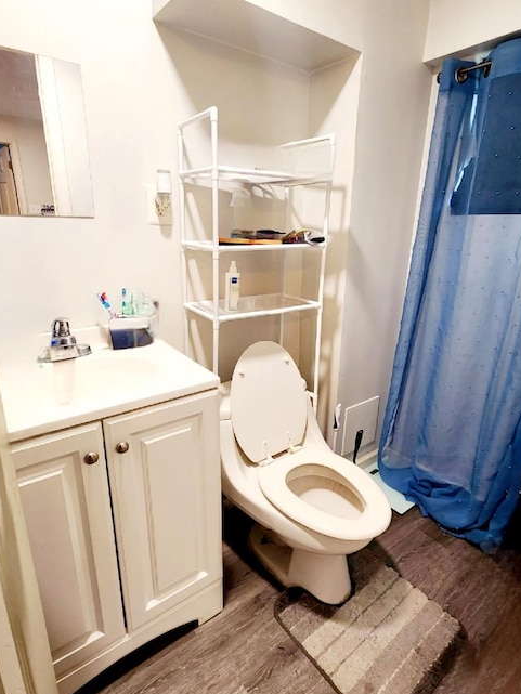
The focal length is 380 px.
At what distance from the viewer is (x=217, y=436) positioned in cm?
115

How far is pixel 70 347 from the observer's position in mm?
1230

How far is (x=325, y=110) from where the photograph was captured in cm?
158

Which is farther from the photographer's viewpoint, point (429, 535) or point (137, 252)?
point (429, 535)

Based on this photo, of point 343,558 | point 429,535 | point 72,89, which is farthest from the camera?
point 429,535

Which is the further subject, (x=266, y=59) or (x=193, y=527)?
(x=266, y=59)

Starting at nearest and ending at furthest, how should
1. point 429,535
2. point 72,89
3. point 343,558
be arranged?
point 72,89 → point 343,558 → point 429,535

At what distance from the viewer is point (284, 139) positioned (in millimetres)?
1622

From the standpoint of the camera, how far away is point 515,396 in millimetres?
1543

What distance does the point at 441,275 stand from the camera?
1728 millimetres

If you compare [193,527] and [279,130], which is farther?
[279,130]

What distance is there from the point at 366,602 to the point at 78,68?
2.04 m

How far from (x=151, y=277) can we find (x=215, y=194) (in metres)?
0.42

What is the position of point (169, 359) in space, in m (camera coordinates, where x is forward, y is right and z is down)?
(1.25, -0.30, 0.04)

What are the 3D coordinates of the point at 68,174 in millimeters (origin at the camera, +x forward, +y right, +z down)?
(1172, -607, -546)

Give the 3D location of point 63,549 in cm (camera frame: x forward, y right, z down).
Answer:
(94, -49, 50)

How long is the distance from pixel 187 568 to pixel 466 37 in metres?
2.20

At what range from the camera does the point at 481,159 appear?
1521mm

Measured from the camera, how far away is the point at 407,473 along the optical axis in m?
1.99

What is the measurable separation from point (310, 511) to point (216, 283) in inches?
31.9

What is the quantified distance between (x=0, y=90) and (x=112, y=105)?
1.01 ft

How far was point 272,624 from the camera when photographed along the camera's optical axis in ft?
4.35

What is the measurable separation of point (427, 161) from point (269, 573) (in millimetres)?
1897
